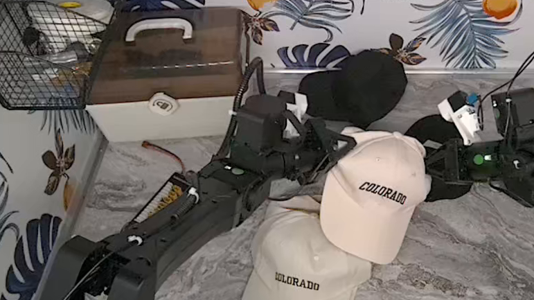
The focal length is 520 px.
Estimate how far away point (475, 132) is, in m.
0.820
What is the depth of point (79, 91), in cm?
77.4
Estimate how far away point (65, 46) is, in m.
0.859
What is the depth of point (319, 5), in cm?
113.2
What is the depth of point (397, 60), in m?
1.253
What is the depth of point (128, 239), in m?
0.503
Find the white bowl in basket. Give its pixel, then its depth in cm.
(77, 25), 81.8 cm
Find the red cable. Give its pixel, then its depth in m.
(145, 144), 1.105 m
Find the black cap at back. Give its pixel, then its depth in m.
(357, 91), 1.126 m
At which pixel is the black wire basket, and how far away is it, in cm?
(38, 38), 85.4 cm
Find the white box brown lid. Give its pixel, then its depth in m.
(156, 66), 1.126 m
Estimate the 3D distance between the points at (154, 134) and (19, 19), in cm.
34.7
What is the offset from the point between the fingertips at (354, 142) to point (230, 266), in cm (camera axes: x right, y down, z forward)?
-22.2, 22.6, 8.3
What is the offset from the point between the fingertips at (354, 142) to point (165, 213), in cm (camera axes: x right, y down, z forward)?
-21.1, 7.0, -29.6
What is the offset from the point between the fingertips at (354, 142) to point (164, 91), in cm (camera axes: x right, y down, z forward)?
-35.6, -9.4, 12.6
